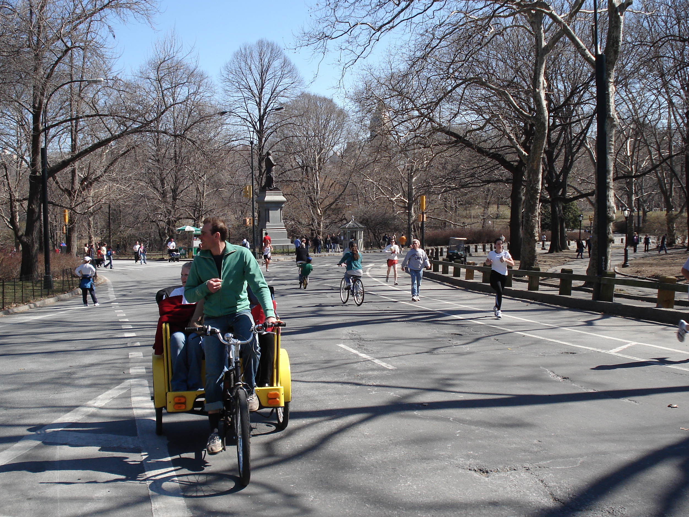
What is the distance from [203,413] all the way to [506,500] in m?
2.47

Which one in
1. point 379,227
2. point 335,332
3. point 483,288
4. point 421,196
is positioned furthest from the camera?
point 379,227

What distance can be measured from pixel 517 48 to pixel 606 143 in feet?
44.0

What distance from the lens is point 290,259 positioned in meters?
46.5

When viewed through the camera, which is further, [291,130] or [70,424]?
[291,130]

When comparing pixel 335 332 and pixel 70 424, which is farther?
pixel 335 332

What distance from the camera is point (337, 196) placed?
71.2m

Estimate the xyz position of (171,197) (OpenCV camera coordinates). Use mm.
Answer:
(-17425, -6145, 61006)

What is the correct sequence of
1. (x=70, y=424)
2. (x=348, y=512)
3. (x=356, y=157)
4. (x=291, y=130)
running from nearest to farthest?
(x=348, y=512)
(x=70, y=424)
(x=356, y=157)
(x=291, y=130)

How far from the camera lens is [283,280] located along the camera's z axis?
86.0 ft

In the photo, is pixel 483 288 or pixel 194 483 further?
pixel 483 288

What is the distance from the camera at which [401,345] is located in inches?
396

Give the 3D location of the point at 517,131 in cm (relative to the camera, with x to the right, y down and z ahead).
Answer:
(909, -666, 3157)

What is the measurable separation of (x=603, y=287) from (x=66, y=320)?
13.5m

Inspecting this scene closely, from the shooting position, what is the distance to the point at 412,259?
17.8 meters

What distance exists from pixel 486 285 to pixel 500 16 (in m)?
8.82

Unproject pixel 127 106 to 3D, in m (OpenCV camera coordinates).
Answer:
(-8.66, -6.07, 24.28)

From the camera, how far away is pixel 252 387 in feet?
16.1

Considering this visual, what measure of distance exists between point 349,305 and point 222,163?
38.5 meters

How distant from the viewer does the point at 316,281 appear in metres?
25.8

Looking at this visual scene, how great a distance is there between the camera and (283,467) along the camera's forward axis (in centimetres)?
473

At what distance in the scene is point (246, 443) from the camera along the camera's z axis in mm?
4289

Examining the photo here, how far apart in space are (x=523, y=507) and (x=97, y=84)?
27875 mm
